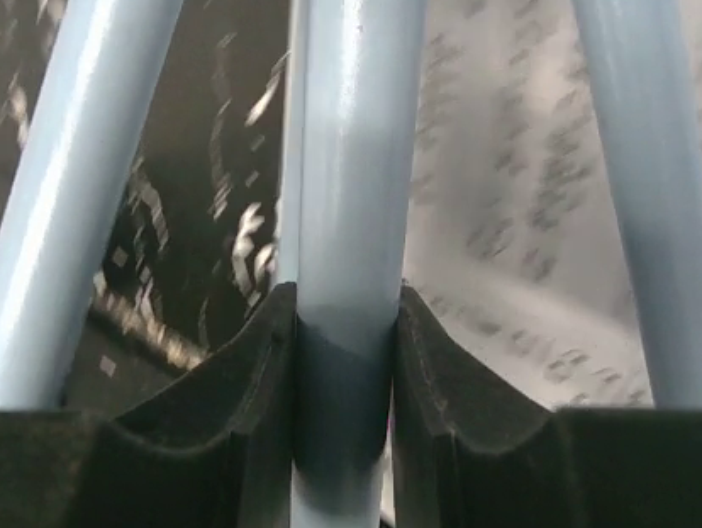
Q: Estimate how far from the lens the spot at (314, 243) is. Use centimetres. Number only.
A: 11.0
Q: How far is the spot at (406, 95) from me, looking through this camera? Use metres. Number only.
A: 0.104
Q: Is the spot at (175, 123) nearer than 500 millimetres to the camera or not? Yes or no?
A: yes
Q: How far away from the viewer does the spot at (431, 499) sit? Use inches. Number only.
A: 3.2
